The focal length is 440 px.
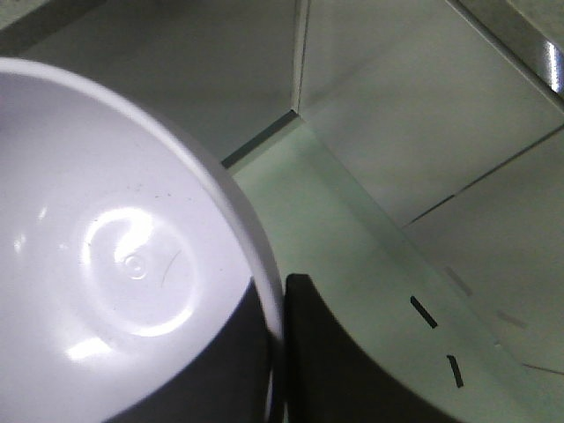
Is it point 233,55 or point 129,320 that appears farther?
point 233,55

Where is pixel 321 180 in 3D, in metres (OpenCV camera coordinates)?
(0.121, -0.052, 1.244)

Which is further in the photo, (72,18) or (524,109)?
(524,109)

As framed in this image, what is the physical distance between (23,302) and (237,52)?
2.162 feet

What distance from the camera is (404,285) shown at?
1158mm

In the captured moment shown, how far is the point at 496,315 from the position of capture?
3.159ft

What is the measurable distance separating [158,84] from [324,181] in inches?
25.99

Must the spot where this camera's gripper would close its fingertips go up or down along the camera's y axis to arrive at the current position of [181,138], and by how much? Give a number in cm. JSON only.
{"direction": "up", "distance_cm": 4.3}

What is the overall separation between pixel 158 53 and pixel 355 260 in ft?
2.527

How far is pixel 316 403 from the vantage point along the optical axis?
0.179 feet

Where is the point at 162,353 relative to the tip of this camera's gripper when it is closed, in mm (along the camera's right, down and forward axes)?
(-42, 26, 37)

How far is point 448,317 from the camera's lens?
1.130 m

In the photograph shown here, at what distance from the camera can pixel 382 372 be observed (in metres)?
0.072

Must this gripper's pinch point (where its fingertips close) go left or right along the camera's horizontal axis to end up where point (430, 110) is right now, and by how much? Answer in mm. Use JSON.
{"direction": "right", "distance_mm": 228}

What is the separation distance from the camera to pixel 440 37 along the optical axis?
0.543m

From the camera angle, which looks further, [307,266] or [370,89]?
[307,266]

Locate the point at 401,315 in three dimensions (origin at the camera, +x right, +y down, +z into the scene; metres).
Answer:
(0.317, 0.304, 1.134)

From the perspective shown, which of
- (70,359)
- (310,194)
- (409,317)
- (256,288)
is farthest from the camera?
(310,194)

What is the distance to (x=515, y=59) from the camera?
1.559 ft

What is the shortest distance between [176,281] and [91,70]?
0.498 meters

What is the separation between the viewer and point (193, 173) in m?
0.092

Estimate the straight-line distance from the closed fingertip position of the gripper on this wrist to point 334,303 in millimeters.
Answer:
1071

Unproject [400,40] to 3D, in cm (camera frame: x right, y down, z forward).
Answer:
(17.1, -22.3, 61.4)

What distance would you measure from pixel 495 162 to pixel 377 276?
23.79 inches

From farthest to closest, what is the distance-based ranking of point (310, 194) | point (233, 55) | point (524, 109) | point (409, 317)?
1. point (310, 194)
2. point (409, 317)
3. point (233, 55)
4. point (524, 109)

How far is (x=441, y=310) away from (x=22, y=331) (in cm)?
112.9

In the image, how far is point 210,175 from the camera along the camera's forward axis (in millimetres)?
92
